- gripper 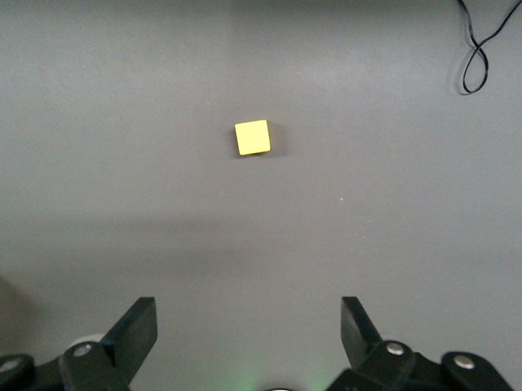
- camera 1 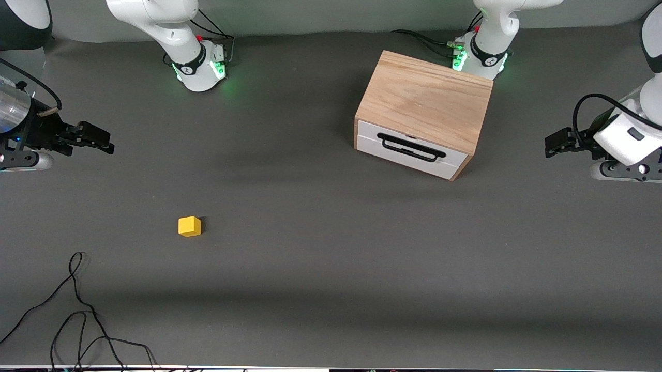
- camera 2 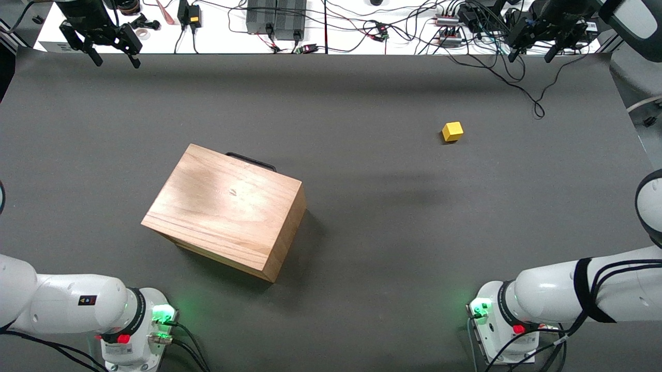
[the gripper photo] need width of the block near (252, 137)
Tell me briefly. The block near (252, 137): about 0.051 m.
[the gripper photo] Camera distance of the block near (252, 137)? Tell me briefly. Approximately 0.507 m.
